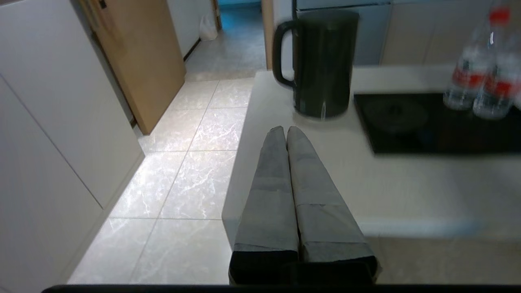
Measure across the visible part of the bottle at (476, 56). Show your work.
True size ≈ 6.4 cm
Edge pixels: (463, 50), (491, 63)
Size in the image = √((491 - 463)² + (63 - 50)²) = 31 px
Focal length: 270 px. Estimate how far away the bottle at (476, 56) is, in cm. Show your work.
Distance = focal length · true size / size in the image = 270 · 6.4 / 31 = 55.7 cm
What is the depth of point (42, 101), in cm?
115.9
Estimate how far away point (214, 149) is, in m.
2.007
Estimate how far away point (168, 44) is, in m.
2.705
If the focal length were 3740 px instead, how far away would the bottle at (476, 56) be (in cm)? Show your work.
Distance = focal length · true size / size in the image = 3740 · 6.4 / 31 = 772.1 cm
